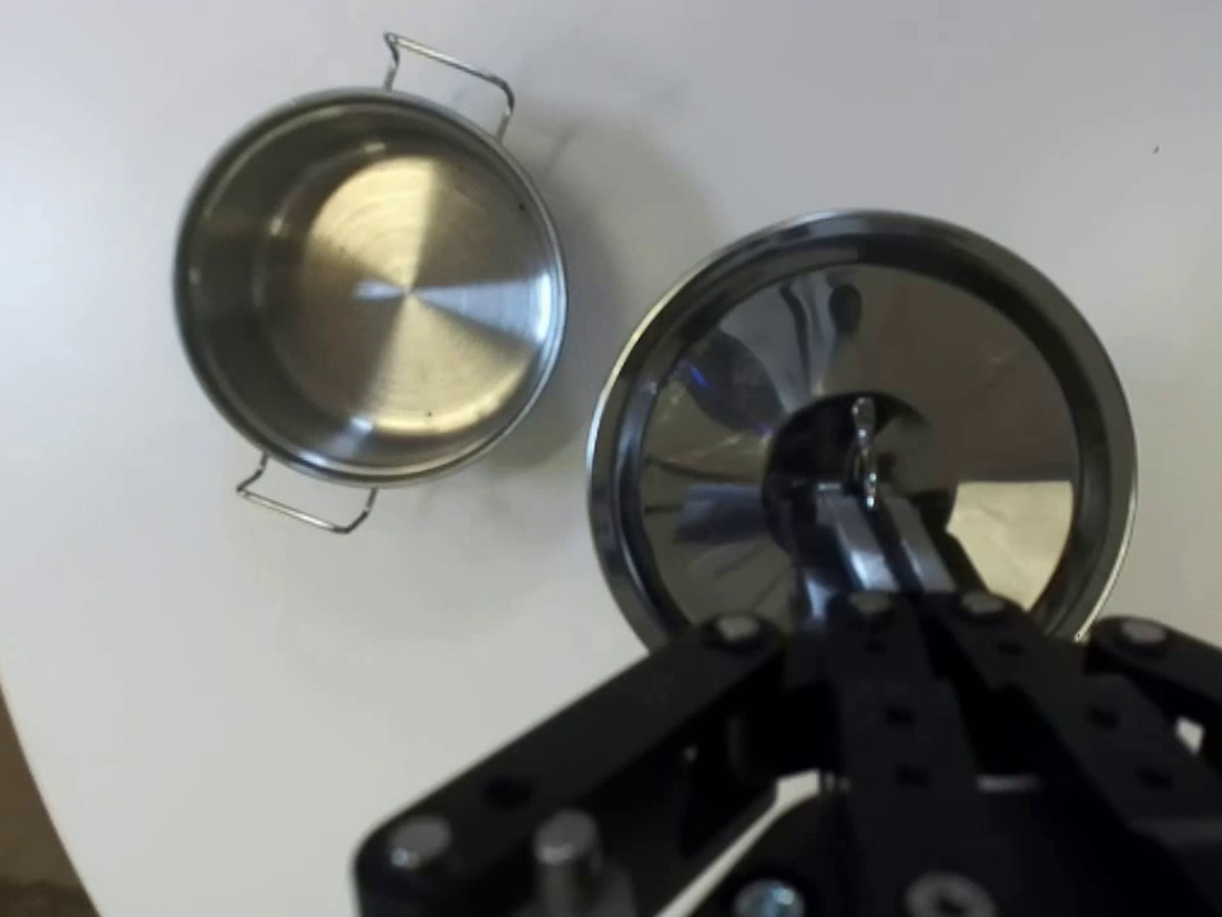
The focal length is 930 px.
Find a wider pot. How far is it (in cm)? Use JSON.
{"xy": [368, 263], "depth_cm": 27.1}
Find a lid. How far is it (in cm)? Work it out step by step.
Position in the image: (861, 313)
Opposite edges: (592, 431), (1128, 420)
Size in the image = sqrt((1128 - 592)**2 + (431 - 420)**2) = 536 px
Actual size ~ 10.2 cm
Depth = focal length * actual size / size in the image = 930 * 10.2 / 536 = 17.7 cm
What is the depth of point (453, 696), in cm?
29.9
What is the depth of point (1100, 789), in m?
0.089
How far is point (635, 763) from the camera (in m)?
0.096
